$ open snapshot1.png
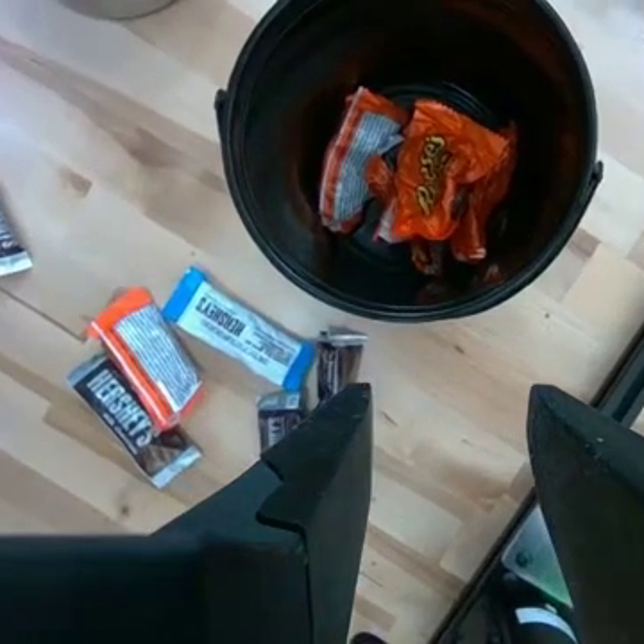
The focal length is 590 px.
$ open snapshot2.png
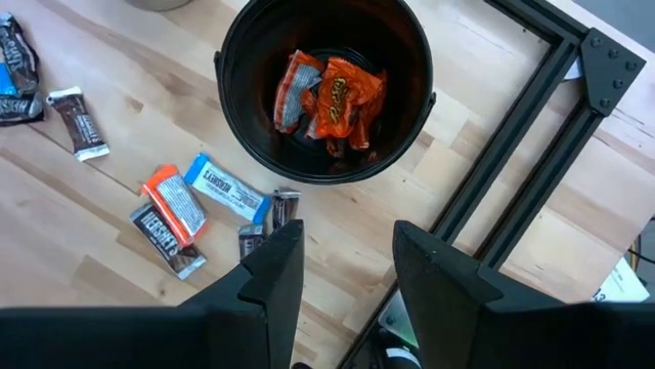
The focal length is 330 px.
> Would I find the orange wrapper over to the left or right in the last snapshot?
left
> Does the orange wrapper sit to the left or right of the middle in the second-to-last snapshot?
left
